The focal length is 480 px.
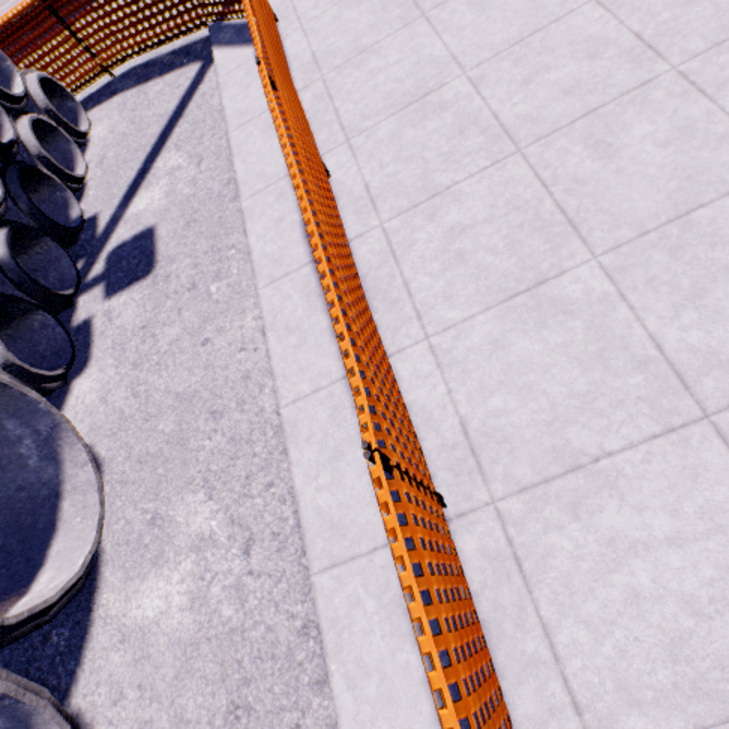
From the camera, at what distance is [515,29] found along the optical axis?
14.8ft

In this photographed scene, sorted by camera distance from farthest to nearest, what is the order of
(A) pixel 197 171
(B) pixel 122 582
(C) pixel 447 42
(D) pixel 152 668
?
1. (A) pixel 197 171
2. (C) pixel 447 42
3. (B) pixel 122 582
4. (D) pixel 152 668

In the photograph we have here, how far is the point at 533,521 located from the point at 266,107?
17.5ft

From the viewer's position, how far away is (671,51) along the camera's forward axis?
11.9 feet

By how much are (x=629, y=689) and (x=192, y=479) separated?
129 inches

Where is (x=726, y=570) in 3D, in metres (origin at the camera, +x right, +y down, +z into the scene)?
(1.74, 0.99, 2.14)

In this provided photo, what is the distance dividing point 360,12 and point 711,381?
5.65 metres

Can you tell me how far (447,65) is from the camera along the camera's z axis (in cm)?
470

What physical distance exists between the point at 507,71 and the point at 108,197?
5.17m

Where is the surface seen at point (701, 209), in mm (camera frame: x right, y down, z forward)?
(2182, -998, 2983)

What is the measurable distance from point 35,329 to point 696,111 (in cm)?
635

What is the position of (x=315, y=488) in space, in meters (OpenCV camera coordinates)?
(-0.32, 0.85, 3.29)

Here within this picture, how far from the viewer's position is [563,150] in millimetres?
3661

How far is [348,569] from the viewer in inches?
116

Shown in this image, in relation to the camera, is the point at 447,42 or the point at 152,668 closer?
the point at 152,668

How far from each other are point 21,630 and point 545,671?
11.1ft

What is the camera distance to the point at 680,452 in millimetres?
2437

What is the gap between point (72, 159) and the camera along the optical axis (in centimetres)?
725

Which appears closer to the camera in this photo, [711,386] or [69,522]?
[711,386]

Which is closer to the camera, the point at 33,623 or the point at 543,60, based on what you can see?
the point at 33,623

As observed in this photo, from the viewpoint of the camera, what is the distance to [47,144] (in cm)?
715

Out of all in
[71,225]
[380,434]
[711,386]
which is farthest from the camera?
[71,225]

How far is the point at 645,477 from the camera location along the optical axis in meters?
2.46
